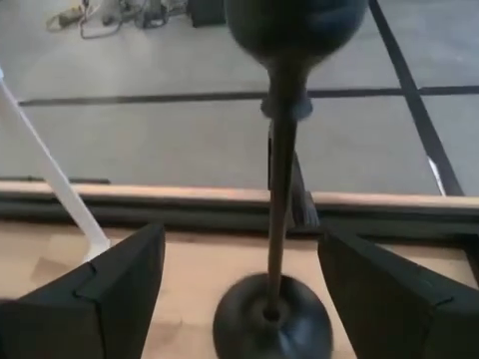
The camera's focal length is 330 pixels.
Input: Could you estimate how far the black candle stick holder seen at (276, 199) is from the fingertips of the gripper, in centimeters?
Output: 2.0 cm in a straight line.
